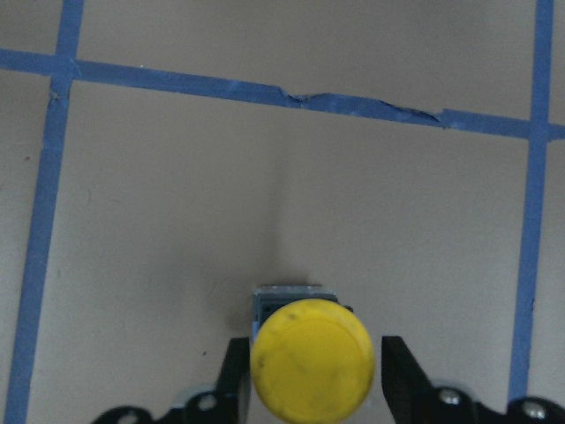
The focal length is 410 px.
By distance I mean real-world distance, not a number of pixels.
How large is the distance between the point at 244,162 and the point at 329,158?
4.2cm

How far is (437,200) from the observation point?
205mm

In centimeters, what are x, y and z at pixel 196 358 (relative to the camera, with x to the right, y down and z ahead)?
(-4.2, 7.0, 19.6)

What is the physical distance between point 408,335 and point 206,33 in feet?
0.59

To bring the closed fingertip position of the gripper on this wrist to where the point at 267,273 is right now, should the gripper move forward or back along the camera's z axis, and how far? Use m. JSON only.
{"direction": "forward", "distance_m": 0.039}

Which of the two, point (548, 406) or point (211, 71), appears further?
point (211, 71)

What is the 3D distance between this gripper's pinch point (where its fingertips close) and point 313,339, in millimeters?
36

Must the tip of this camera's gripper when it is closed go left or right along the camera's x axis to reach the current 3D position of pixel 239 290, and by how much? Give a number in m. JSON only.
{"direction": "left", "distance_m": 0.033}

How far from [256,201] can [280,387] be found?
95 millimetres

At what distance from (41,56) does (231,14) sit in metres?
0.09

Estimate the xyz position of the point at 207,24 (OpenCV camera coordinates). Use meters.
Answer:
(-0.038, -0.092, 0.202)

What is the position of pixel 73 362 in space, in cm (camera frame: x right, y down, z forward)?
(-9.9, 7.1, 19.2)

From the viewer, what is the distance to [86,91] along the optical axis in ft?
0.65

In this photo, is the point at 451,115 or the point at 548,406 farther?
the point at 451,115

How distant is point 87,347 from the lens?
0.633 feet

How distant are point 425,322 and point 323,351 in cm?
9.4

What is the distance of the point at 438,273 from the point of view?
0.669 feet

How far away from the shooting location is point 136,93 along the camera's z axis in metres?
0.20

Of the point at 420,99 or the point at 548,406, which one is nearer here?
the point at 548,406

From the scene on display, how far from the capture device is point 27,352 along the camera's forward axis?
0.19 m

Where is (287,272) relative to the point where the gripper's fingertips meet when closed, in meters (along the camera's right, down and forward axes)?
(-0.010, -0.028, 0.040)

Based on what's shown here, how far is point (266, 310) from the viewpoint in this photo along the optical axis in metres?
0.17

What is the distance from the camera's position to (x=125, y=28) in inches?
7.85

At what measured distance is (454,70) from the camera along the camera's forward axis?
0.684ft

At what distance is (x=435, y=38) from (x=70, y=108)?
0.18 metres
